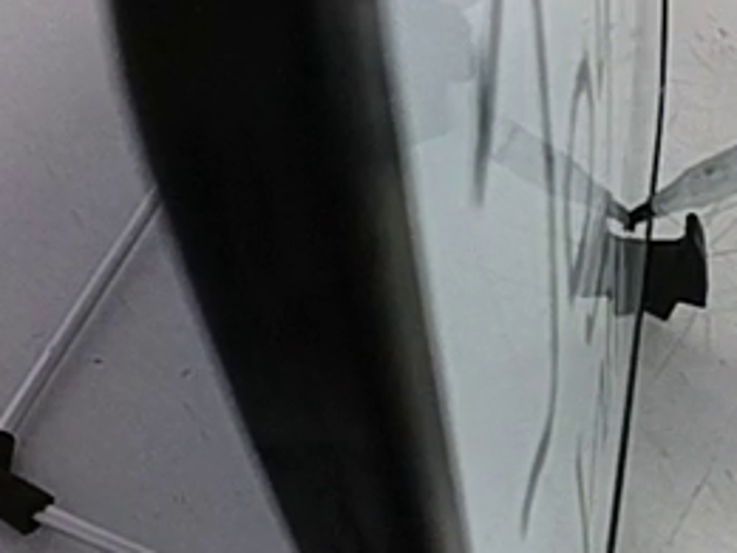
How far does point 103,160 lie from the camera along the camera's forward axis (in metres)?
0.284

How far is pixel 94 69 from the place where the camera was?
0.309 metres

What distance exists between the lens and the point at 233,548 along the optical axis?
0.219 meters

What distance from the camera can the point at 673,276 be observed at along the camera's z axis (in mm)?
308

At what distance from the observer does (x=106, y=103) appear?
0.983 ft

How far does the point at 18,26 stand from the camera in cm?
31.0

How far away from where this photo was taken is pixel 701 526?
26.4cm
